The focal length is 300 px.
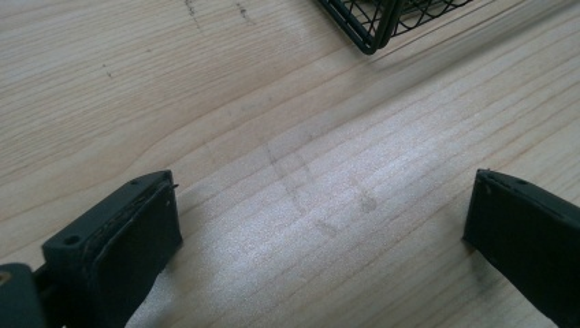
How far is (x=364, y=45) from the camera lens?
0.378ft

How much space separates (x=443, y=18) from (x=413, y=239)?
0.102 metres

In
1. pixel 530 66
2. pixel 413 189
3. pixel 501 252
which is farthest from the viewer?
pixel 530 66

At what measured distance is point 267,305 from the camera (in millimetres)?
89

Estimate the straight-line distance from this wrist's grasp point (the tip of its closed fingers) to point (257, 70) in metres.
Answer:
0.053

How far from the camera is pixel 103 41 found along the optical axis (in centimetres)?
13.0

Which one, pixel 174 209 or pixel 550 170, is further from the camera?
pixel 550 170

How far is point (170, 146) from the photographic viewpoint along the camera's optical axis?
0.110 meters

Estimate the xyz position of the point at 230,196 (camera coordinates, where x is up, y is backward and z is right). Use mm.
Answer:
(-11, -102, -21)

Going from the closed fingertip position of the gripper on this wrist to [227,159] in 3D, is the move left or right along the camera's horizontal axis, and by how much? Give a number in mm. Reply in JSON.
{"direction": "left", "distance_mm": 32}

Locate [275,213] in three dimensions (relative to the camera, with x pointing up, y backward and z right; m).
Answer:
(-0.017, -0.100, -0.005)

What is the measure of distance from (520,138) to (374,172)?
0.058 meters

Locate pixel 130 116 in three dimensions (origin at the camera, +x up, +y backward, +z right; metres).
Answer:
(0.018, -0.115, -0.062)

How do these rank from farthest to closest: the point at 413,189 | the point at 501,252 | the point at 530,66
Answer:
the point at 530,66 → the point at 413,189 → the point at 501,252

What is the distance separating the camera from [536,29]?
0.130 metres

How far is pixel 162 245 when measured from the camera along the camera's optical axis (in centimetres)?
7.7

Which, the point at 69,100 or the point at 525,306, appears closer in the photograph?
the point at 525,306

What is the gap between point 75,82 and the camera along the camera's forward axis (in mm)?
122

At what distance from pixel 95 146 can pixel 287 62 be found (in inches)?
3.22

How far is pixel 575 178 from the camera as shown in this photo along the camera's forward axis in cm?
10.4

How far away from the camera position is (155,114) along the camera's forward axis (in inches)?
4.54

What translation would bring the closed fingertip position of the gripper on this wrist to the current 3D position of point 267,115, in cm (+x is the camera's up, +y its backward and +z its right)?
(2.6, -0.1, -1.8)

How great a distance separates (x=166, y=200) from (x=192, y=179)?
0.090 feet

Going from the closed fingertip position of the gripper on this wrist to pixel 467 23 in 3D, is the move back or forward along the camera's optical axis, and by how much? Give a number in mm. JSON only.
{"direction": "forward", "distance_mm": 19}

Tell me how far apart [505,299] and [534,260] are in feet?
0.098

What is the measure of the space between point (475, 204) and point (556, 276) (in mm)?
24

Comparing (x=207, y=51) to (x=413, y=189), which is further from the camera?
(x=207, y=51)
